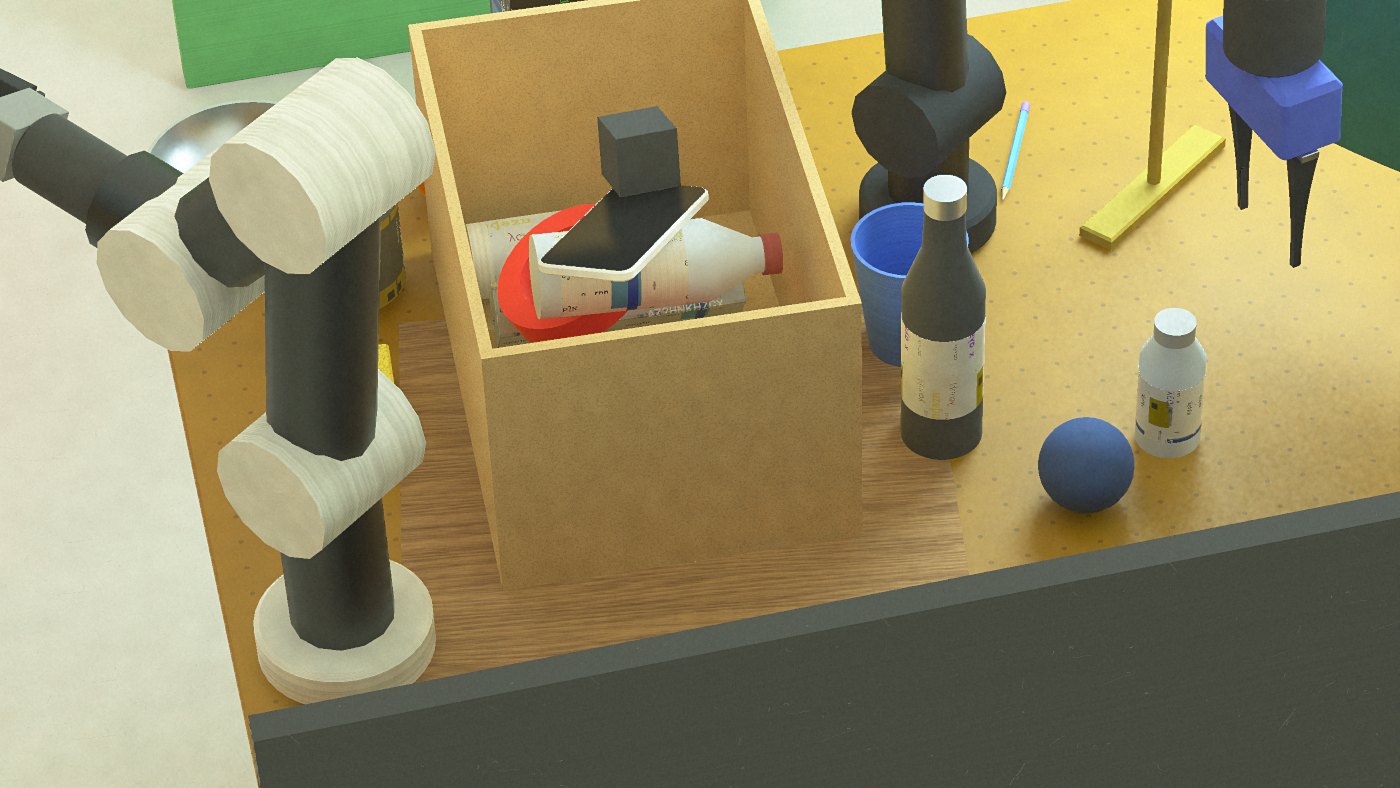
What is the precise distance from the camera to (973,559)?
271.4 cm

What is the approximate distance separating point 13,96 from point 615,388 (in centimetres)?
44.9

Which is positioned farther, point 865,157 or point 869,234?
point 865,157

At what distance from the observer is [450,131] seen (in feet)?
9.502

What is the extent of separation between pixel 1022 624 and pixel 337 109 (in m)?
0.529

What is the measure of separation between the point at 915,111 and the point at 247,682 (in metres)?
0.661

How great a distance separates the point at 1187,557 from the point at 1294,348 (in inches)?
29.68

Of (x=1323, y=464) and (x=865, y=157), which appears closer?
(x=1323, y=464)

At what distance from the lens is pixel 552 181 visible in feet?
9.668

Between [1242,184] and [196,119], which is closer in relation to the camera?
[1242,184]

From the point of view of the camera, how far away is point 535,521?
2666 millimetres

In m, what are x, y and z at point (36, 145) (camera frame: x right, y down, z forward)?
(-0.438, -0.164, 2.526)

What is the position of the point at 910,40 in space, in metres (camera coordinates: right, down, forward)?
(0.156, -0.262, 2.838)

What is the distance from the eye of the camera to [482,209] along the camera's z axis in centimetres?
295.2

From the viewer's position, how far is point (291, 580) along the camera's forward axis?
8.498 feet

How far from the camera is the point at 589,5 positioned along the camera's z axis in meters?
2.845

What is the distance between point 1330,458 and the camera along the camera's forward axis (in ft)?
9.118
